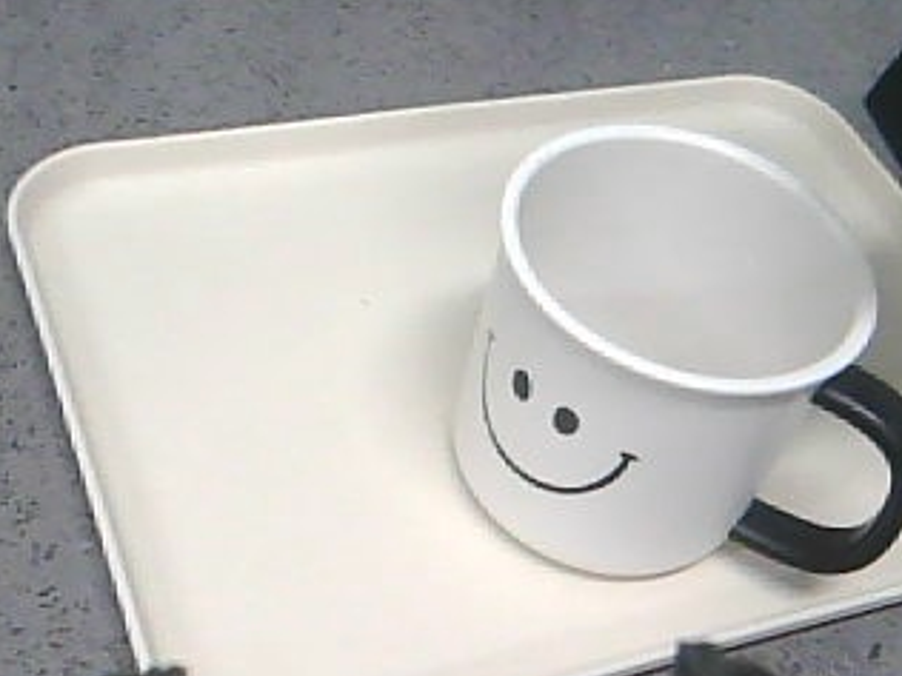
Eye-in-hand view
* **the mug grasp width:** 9.3 centimetres
